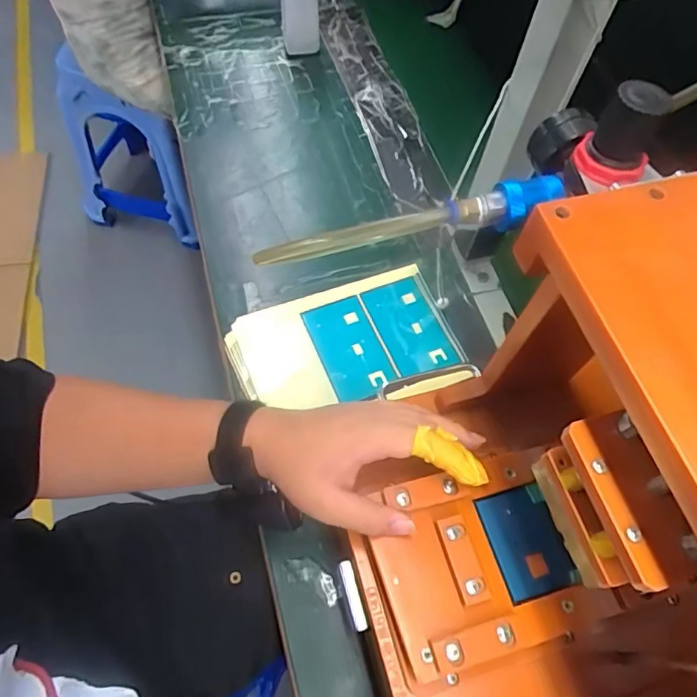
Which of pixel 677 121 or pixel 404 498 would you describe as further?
pixel 677 121

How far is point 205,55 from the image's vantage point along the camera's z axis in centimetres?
84.7

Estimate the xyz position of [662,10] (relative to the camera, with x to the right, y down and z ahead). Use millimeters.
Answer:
(251, -270, 424)

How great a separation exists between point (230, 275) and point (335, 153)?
0.241 metres

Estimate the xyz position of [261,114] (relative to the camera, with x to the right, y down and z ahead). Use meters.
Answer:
(-0.125, -0.338, 0.766)

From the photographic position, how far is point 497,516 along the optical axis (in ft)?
1.231

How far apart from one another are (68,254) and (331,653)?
1563mm

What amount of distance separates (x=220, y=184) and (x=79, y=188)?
1.030 meters

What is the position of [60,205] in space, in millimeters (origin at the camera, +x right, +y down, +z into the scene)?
(-880, -435, 1619)

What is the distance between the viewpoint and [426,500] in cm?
37.0

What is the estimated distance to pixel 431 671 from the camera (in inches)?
12.88

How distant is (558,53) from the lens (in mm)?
424

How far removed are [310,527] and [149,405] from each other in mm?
190

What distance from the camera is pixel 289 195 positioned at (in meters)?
0.712

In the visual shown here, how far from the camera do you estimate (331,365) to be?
58.4cm

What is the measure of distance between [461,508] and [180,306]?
143.9 cm

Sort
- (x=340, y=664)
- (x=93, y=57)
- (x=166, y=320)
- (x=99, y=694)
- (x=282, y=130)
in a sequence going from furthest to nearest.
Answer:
(x=166, y=320) → (x=93, y=57) → (x=282, y=130) → (x=340, y=664) → (x=99, y=694)

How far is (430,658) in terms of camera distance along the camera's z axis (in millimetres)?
330

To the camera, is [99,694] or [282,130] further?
[282,130]

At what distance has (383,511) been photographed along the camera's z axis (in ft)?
1.160

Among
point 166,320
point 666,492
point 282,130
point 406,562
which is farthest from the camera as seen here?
point 166,320

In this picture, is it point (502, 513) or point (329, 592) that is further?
point (329, 592)

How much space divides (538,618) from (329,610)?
20.4 centimetres
